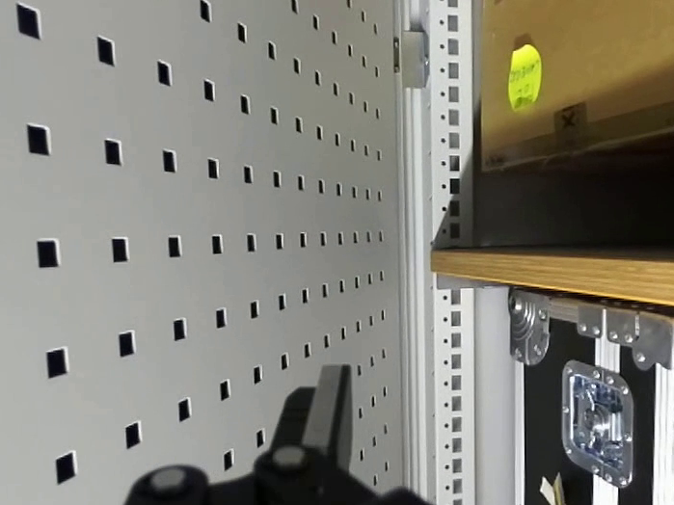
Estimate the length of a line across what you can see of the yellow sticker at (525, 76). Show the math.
Real span ≈ 5.9 cm
Edge pixels: (525, 44), (525, 107)
Span in the image = 107 − 44 = 63 px
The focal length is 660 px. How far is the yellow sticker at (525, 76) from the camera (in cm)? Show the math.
Distance = focal length × real span ÷ span in the image = 660 × 5.9 ÷ 63 = 61.8 cm
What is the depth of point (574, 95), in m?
0.564
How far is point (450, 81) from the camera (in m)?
0.735
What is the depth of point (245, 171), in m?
0.367
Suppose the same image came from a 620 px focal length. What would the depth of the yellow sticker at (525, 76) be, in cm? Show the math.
Distance = focal length × real span ÷ span in the image = 620 × 5.9 ÷ 63 = 58.1 cm
